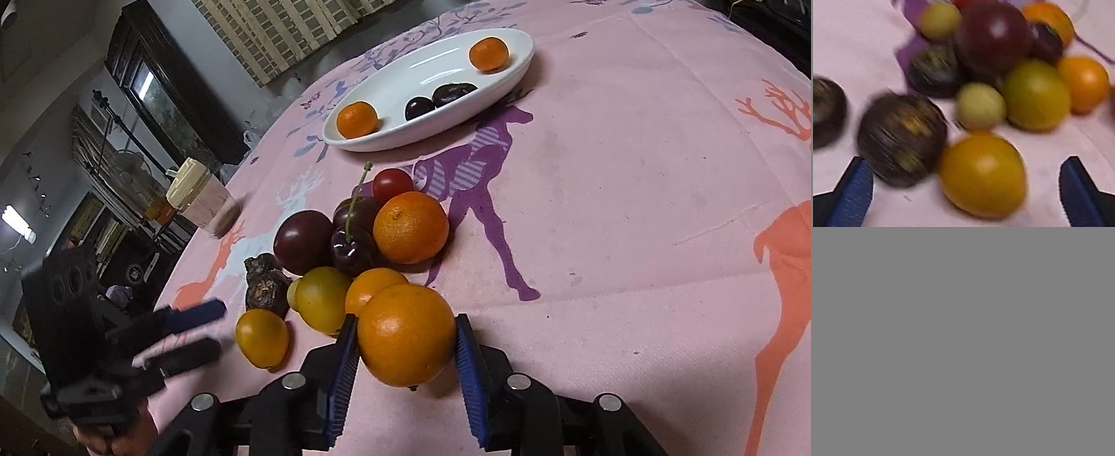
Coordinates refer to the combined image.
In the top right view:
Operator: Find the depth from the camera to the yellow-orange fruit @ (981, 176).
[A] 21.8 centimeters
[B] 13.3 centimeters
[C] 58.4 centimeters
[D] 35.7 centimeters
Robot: B
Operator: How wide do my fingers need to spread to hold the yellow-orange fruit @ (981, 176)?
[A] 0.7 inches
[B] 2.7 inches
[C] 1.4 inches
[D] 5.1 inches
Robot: C
